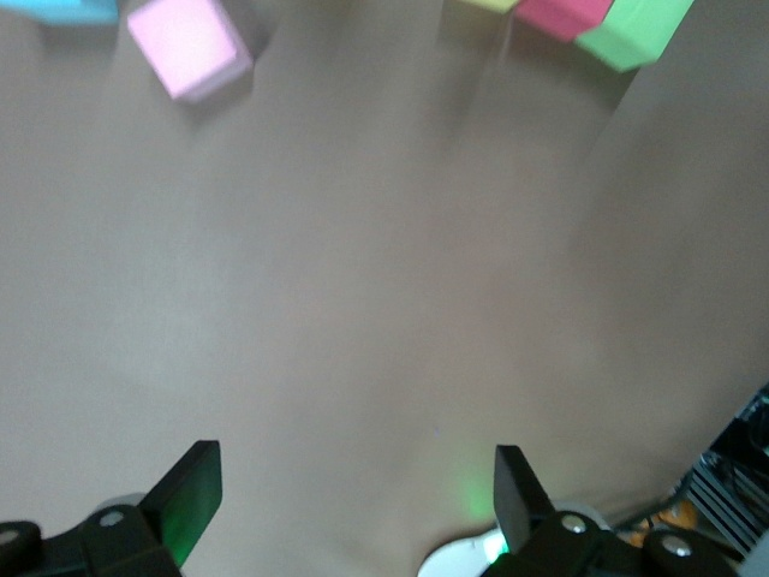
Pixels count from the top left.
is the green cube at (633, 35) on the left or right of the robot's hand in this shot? right
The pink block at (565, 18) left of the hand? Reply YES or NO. NO
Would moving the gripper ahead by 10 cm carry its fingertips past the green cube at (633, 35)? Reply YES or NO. NO
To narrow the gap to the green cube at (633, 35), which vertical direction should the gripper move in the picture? up
